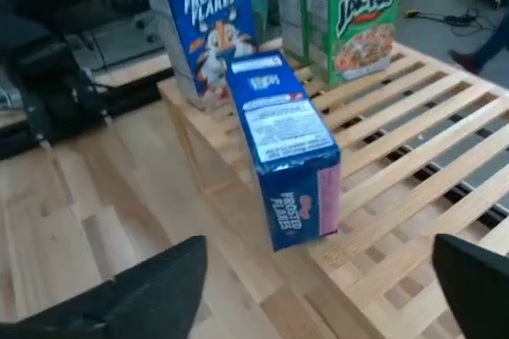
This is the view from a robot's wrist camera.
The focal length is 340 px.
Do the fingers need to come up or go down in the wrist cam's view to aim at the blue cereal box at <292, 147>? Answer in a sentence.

Head up to aim at the blue cereal box at <292, 147>.

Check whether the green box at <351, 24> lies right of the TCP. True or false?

true

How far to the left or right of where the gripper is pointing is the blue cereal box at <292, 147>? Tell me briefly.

1.0 cm to the left, more or less.

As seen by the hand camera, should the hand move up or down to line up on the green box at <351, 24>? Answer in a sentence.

Shift up, then it points at the green box at <351, 24>.

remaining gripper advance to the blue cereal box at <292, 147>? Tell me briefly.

6.7 cm ahead.

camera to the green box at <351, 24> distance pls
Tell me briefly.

Looks like 30.3 cm.

